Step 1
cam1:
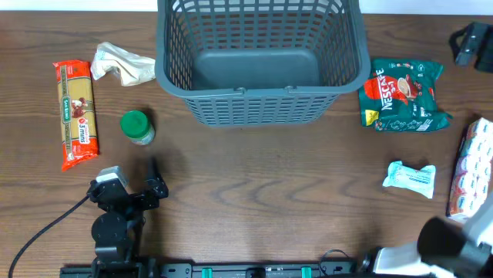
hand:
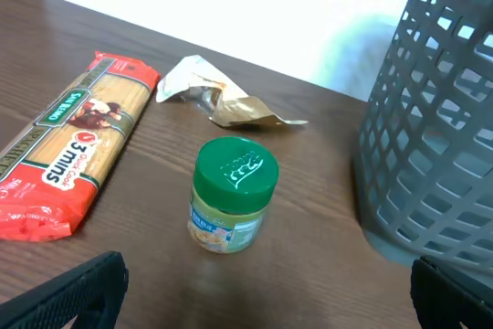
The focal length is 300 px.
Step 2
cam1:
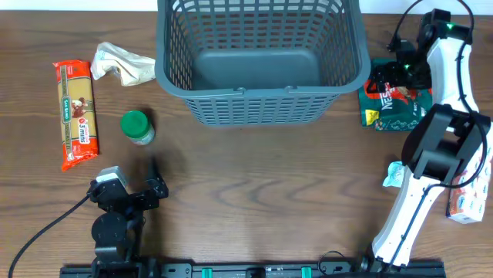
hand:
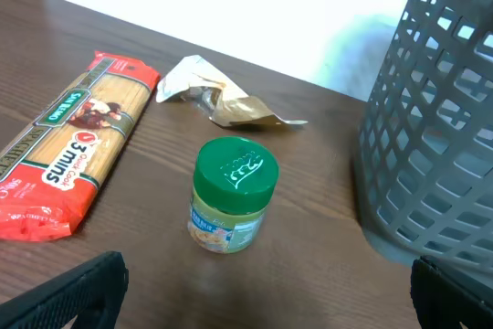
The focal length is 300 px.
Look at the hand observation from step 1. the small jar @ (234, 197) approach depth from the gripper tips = 10.9 cm.
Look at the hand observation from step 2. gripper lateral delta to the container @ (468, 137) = Right: 13.7 cm.
